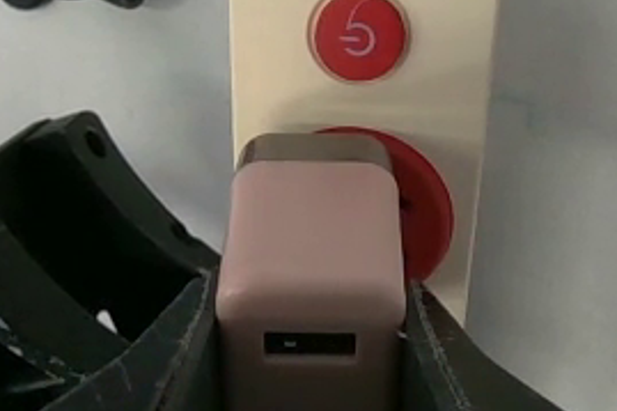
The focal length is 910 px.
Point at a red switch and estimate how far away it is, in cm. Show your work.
Location: (361, 33)
Endpoints: (310, 35), (407, 35)
Span in the image = 407 - 310 = 97 px
Real span: about 1.6 cm
Distance from the camera = focal length * real span / span in the image = 910 * 1.6 / 97 = 15.0 cm
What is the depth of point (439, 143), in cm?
15.8
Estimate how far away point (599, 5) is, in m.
0.188
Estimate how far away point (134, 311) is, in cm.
23.2
